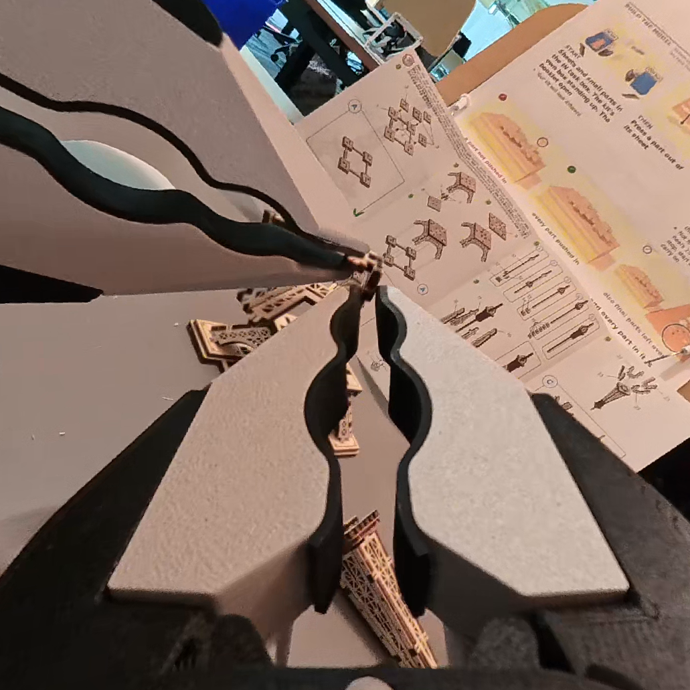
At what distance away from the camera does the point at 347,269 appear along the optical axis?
14.5 cm

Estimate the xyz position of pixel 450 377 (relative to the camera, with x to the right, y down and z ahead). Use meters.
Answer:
(0.020, 0.006, 0.097)

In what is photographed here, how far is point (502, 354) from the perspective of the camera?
0.37m

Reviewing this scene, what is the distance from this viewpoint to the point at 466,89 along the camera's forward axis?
0.45m

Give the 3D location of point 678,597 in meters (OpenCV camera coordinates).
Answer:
(0.040, 0.029, 0.062)

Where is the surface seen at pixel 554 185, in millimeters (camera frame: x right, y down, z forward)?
(170, -129, 420)

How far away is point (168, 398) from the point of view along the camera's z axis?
24.4 cm

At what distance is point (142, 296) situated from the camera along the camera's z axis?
277 millimetres

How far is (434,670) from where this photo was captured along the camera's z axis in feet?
0.17

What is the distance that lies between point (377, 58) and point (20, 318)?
1934 millimetres

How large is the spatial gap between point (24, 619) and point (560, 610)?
0.06m

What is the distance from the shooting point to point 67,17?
0.298 feet

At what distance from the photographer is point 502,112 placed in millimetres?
440

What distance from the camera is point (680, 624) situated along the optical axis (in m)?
0.06

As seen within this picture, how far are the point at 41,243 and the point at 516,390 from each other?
3.83 inches
